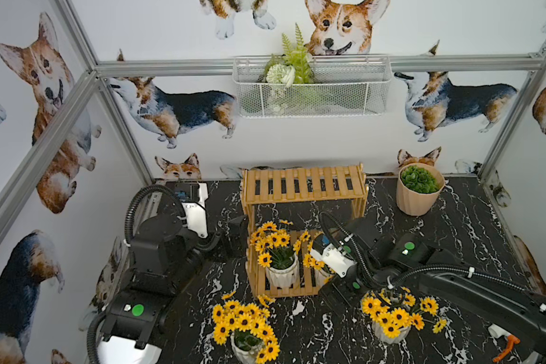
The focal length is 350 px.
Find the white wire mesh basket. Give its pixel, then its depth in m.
(353, 85), 0.860 m
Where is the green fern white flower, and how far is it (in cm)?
(294, 66), 83.5 cm
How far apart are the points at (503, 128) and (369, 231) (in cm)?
79.0
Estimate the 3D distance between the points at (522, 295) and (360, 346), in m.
0.484
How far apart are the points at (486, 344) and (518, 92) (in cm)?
71.9
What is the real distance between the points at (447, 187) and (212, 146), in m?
0.814
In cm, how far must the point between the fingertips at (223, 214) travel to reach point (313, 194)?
22.9
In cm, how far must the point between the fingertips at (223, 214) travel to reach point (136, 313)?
26.8
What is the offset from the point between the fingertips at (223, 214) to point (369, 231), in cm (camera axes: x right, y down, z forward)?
26.9, 2.7, -8.2
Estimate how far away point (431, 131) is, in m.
1.151
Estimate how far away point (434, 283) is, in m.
0.520
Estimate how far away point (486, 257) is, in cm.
103.9
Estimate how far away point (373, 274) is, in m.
0.578
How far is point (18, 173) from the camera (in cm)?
67.8
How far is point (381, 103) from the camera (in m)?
0.974
